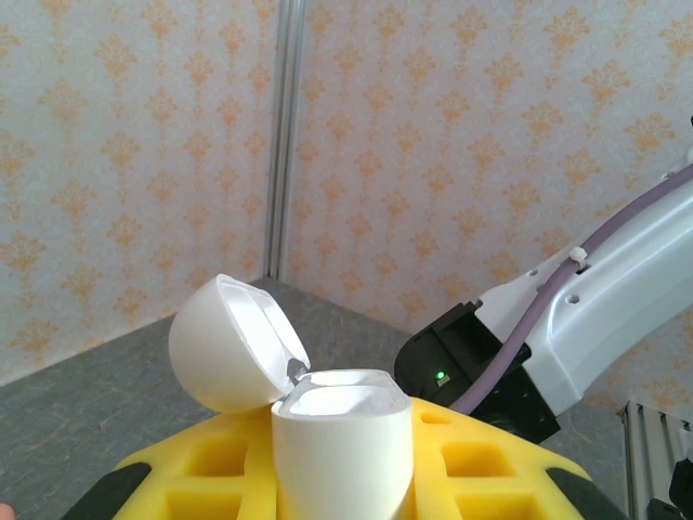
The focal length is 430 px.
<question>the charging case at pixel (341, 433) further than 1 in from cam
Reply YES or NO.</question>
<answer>YES.</answer>
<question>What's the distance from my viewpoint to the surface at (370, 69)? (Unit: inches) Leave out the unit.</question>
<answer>30.1</answer>
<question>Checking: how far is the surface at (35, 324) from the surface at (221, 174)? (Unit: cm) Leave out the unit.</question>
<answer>38.4</answer>
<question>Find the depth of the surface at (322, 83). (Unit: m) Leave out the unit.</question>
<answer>0.823</answer>
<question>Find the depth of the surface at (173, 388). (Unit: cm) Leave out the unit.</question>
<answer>57.5</answer>
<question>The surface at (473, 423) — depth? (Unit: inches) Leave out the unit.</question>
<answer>2.9</answer>
